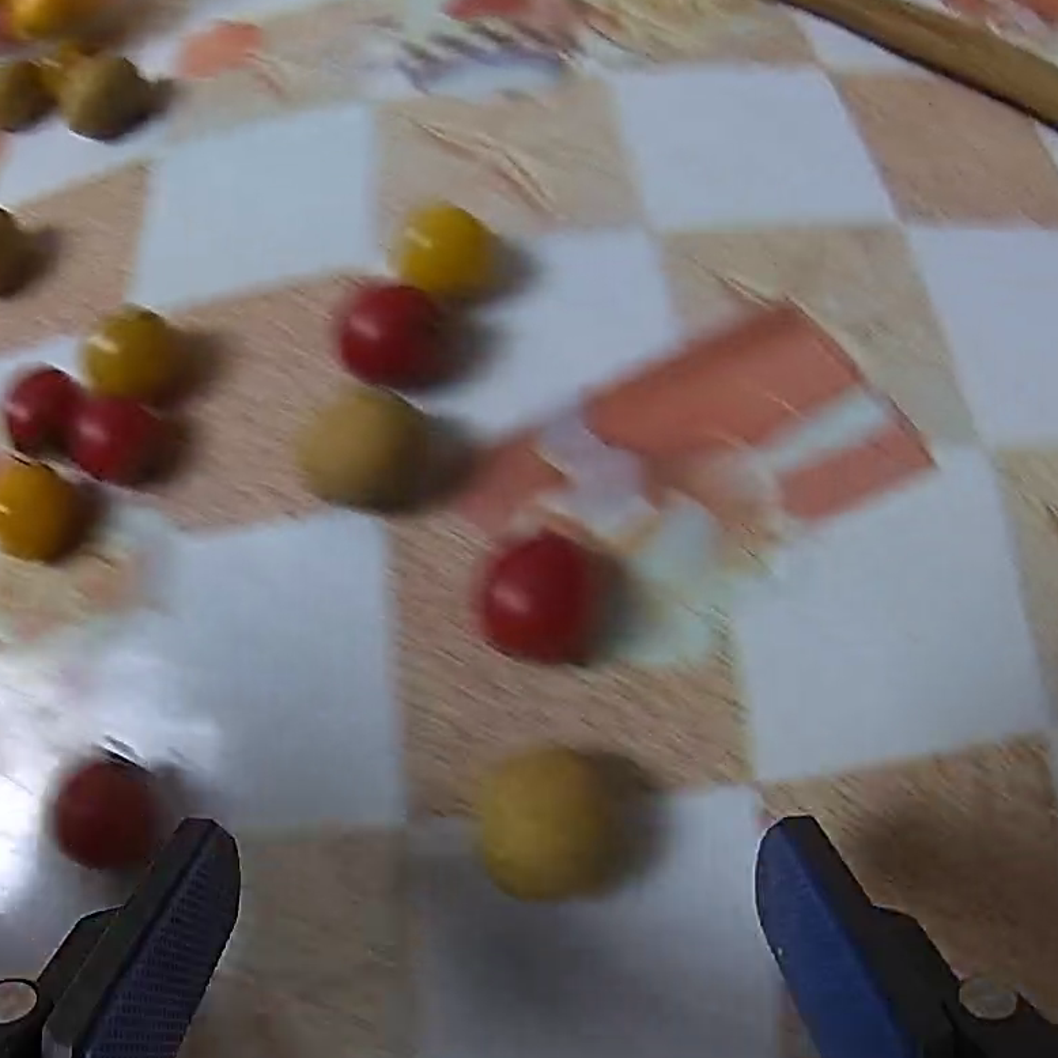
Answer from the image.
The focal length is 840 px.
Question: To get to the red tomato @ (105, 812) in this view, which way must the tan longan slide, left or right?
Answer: left

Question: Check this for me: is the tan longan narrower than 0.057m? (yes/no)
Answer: yes

